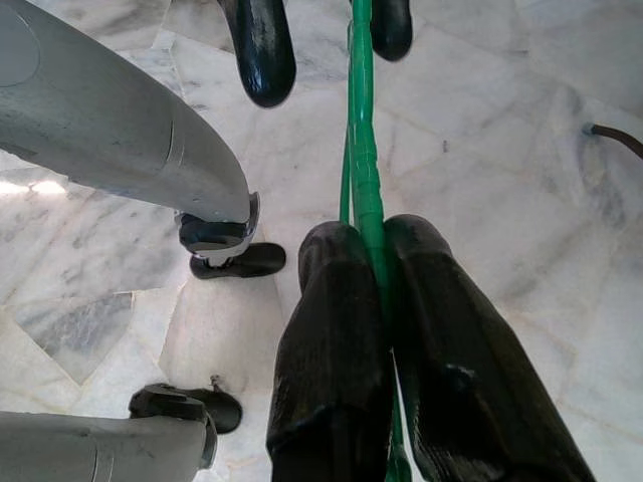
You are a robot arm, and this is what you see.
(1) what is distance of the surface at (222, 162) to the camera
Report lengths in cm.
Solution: 37 cm
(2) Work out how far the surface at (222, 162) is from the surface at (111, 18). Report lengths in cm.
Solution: 94 cm
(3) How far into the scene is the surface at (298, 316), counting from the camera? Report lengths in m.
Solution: 0.07 m
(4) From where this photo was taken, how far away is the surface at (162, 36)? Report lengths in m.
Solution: 1.02 m
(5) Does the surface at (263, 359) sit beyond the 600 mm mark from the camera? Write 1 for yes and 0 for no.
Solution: 1
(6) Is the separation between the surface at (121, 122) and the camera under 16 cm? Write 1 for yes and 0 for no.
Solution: 0
